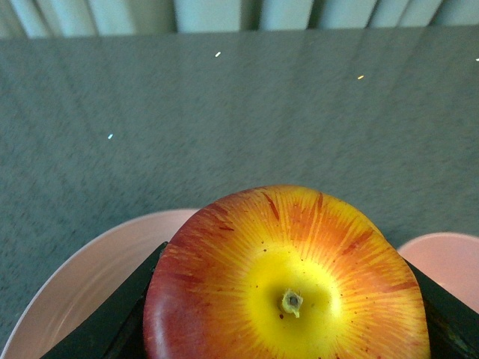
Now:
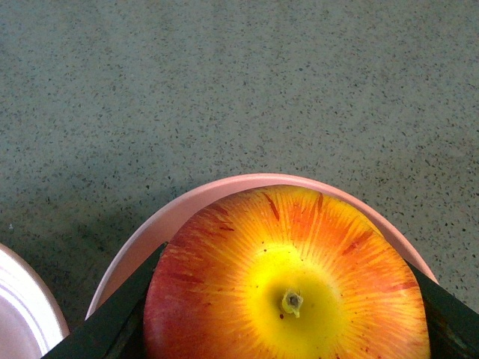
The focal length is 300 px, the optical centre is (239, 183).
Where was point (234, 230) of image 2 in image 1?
moved
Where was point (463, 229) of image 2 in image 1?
out of view
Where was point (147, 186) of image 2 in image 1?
hidden
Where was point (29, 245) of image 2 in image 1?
hidden
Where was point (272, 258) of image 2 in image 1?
moved
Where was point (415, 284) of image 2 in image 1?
on the gripper
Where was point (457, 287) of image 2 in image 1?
out of view
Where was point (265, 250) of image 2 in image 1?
moved
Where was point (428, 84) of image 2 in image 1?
out of view
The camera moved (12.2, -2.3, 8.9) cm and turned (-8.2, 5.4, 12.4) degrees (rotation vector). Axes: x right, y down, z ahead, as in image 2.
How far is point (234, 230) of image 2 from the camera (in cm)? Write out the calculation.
Same point in image 1: it moved, so can't triangulate
Depth by eye ≈ 7.1 cm
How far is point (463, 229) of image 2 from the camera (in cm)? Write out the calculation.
Same point in image 1: out of view, so can't triangulate
Depth by eye ≈ 18.6 cm
